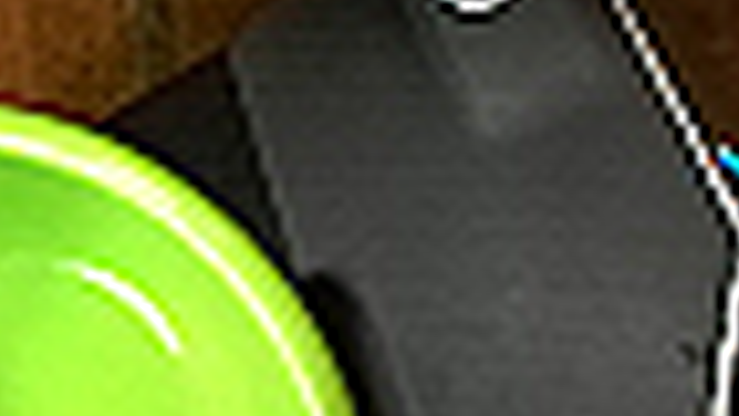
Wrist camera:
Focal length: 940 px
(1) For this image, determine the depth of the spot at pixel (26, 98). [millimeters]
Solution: 1011 millimeters
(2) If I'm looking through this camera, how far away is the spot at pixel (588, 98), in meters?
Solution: 0.511 meters
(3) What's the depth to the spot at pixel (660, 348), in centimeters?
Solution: 48.4 centimeters
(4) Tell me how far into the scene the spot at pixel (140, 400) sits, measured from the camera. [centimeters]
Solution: 15.9 centimeters
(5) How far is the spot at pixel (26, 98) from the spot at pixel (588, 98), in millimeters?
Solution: 708 millimeters
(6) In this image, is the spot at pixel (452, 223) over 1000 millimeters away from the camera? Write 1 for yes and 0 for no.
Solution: 0
